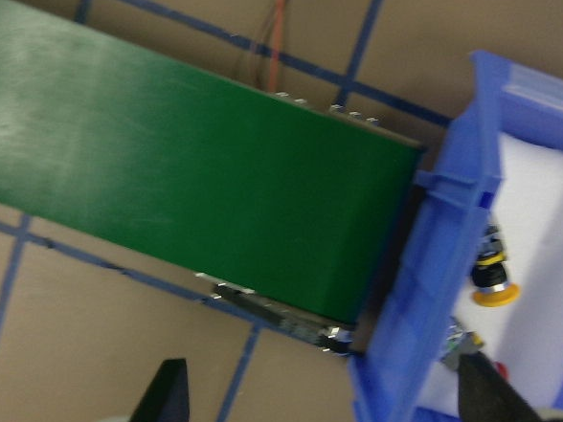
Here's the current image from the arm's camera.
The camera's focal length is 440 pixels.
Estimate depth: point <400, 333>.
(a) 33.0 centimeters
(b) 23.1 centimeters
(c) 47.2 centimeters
(a) 33.0 centimeters
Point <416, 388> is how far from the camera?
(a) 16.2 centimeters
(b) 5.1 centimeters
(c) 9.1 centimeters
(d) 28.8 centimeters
(d) 28.8 centimeters
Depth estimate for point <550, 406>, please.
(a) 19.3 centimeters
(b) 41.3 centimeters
(b) 41.3 centimeters
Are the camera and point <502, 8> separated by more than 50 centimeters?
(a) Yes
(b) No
(b) No
